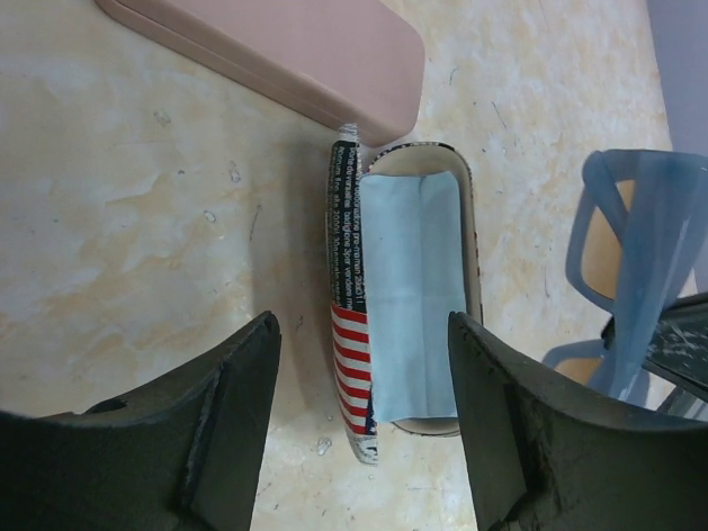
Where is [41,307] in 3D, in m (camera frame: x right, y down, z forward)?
(-0.116, 0.016, 0.164)

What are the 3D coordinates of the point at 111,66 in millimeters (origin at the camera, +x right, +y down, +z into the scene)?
(-101, -83, 184)

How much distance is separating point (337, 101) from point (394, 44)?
55 millimetres

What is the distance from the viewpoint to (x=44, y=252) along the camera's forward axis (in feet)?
0.543

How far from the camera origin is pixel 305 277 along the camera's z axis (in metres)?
0.230

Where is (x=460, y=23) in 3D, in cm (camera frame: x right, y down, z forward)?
(7.9, -18.0, 32.3)

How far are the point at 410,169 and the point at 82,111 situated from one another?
158mm

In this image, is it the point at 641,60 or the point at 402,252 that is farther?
the point at 641,60

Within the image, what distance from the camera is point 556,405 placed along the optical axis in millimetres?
72

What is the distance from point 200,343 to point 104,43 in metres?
0.133

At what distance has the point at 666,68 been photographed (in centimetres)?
56.7

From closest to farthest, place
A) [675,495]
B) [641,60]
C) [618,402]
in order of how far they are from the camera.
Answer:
[675,495] < [618,402] < [641,60]

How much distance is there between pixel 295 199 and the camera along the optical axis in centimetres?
23.0

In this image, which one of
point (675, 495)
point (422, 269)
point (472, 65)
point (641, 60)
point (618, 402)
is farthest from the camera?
point (641, 60)

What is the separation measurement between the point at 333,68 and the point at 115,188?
0.376 feet

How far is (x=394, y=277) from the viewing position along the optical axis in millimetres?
249

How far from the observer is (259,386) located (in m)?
0.123

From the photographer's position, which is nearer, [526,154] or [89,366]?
[89,366]

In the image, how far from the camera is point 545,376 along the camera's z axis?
0.299 ft

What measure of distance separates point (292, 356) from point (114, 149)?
0.402 feet

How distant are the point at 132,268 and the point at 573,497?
6.92 inches

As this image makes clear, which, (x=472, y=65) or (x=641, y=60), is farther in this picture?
(x=641, y=60)

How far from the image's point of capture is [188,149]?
200mm
